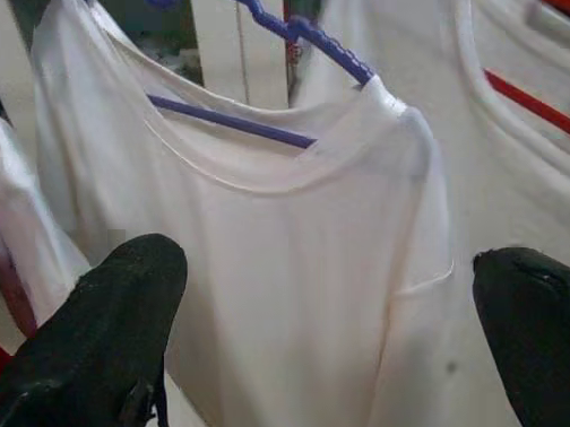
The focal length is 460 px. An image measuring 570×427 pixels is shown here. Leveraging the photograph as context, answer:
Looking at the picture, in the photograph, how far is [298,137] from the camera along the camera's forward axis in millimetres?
266

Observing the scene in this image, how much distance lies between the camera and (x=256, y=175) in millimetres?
294

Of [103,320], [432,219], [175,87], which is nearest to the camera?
[103,320]

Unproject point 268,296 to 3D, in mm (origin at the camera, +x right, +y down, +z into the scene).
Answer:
(-12, 62, 340)

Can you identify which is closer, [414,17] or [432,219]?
[432,219]

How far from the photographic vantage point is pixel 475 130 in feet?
1.119

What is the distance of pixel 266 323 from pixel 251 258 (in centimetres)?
5.9

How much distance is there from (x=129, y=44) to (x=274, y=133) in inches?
4.89

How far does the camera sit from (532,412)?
7.6 centimetres

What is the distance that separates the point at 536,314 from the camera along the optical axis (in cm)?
7.8

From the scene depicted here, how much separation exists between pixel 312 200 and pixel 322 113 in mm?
52

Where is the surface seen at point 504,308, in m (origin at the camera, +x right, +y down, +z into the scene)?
(0.043, 0.019, 0.088)

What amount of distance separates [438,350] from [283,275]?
113 millimetres

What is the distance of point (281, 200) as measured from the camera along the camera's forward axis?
0.950 feet

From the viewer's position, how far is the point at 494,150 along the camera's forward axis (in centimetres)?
33.7

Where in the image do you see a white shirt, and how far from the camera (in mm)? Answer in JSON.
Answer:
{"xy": [300, 252], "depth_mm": 303}

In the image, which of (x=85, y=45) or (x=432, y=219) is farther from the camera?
(x=85, y=45)

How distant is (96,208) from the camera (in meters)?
0.401
